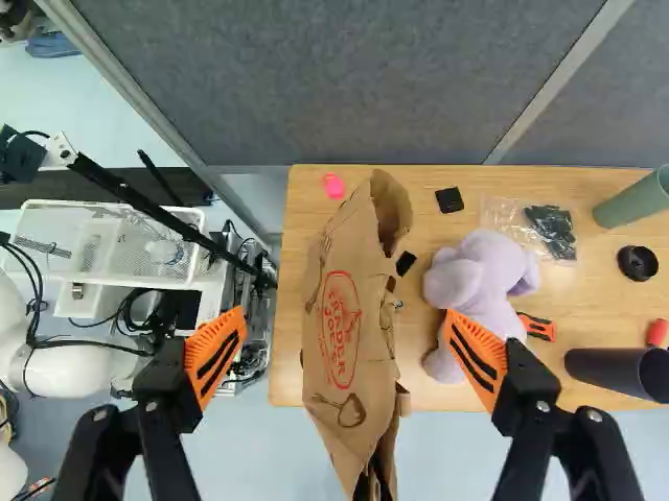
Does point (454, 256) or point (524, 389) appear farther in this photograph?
point (454, 256)

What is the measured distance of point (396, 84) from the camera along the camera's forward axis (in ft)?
1.62

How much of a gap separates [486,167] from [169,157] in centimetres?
174.4

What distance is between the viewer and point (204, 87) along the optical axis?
0.50m

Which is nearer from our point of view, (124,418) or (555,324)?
(124,418)

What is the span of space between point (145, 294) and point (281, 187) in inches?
23.53

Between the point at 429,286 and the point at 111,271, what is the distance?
2.918 ft

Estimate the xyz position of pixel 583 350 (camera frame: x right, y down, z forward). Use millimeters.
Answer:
(509, 185, 514)

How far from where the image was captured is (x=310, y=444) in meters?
1.11

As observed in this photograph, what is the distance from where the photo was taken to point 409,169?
678 mm

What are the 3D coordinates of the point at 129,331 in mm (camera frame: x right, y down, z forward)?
(-683, 221, 792)

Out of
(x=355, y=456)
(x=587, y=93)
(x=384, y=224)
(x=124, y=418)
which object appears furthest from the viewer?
(x=587, y=93)

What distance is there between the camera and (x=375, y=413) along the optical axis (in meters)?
0.26

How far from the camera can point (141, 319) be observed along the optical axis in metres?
0.85

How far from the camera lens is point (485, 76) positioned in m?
0.47

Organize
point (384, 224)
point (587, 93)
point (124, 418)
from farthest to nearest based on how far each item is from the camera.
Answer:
point (587, 93), point (384, 224), point (124, 418)

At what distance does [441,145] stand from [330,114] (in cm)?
30.4

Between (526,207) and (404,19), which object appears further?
(526,207)

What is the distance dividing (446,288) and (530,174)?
459mm

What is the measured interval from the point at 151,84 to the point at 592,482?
2.526ft

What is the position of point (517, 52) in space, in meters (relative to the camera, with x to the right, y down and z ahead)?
(0.313, -0.375, 0.429)

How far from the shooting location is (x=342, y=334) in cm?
40.3

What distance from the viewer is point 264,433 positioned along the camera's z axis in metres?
1.13
